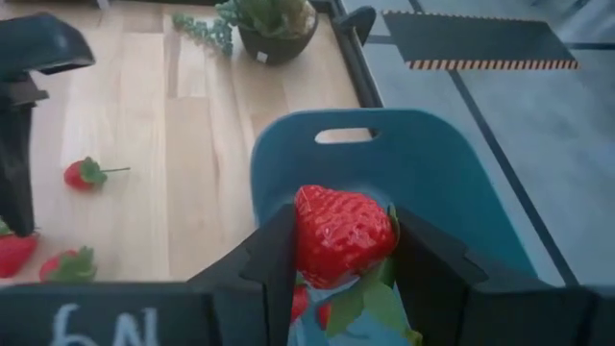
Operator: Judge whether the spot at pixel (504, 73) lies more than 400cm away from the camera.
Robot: No.
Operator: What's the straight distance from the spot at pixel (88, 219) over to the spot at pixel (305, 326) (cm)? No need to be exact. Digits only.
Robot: 22
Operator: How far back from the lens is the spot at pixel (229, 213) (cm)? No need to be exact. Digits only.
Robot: 31
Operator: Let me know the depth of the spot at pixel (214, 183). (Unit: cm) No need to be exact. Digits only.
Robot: 32
